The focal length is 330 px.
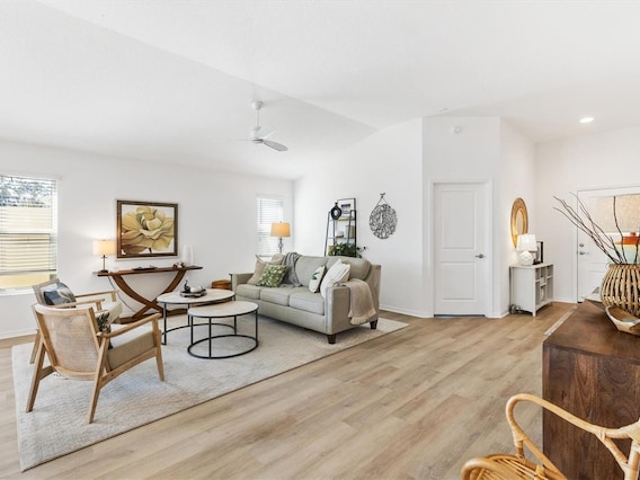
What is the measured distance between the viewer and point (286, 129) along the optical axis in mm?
4930

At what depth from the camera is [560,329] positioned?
1573mm

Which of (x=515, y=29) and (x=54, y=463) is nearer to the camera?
(x=54, y=463)

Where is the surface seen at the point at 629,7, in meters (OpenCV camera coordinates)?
(2.28, -1.71, 2.42)

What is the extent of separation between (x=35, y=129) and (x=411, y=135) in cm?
483

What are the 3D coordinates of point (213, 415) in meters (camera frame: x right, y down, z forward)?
(-0.73, 1.21, 2.32)

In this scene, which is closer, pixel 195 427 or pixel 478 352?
pixel 195 427

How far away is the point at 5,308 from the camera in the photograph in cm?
416

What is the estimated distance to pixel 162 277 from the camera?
5.40 metres

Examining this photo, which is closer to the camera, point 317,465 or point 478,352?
point 317,465

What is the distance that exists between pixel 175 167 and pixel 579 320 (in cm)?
566

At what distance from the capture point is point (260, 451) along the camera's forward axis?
1.92 meters

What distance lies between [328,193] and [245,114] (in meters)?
2.49

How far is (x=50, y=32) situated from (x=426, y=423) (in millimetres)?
3986

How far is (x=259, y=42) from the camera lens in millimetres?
2850

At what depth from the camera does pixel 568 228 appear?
18.8 feet

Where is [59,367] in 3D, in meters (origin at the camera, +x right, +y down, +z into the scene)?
(-1.85, 0.91, 2.40)

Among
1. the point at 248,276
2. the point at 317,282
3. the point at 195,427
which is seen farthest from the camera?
the point at 248,276

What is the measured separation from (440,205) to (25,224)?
560 cm

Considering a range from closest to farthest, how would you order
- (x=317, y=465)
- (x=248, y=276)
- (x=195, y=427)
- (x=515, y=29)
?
1. (x=317, y=465)
2. (x=195, y=427)
3. (x=515, y=29)
4. (x=248, y=276)

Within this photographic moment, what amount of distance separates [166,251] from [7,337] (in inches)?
83.9

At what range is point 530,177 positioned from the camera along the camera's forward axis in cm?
580

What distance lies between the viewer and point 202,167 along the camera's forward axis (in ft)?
19.2
